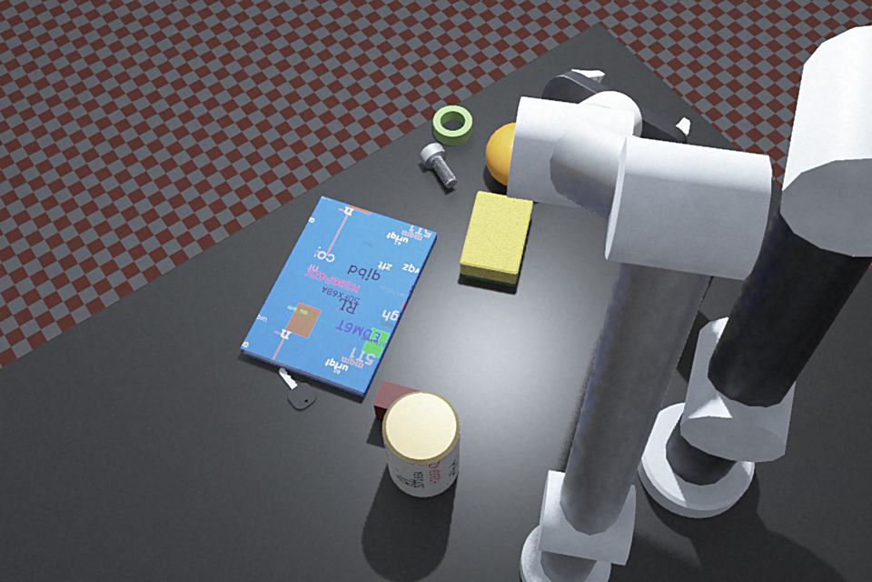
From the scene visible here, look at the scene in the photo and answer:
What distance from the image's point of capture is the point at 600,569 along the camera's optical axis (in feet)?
2.981

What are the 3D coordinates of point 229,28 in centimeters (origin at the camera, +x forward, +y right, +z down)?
(236.8, -51.3, -65.1)

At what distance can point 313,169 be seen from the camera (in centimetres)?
215.6

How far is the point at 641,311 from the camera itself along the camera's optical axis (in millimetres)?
529

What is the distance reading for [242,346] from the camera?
1.051 metres

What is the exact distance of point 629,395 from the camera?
1.942 ft

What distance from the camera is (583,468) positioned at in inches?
26.91

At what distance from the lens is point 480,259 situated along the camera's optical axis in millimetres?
1080

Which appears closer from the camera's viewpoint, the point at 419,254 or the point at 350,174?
the point at 419,254

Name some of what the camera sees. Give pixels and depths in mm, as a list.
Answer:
- key (299, 392): 1036 mm

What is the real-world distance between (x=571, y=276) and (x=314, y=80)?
4.432 ft

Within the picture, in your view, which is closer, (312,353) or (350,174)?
(312,353)

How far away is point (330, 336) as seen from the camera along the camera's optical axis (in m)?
1.056

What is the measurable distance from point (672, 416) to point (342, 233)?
0.427 m

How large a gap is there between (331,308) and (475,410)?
0.198 meters

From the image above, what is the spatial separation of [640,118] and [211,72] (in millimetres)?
1773

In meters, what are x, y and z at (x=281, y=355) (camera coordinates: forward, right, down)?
(1.046, -0.170, 0.070)

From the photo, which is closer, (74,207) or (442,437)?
(442,437)
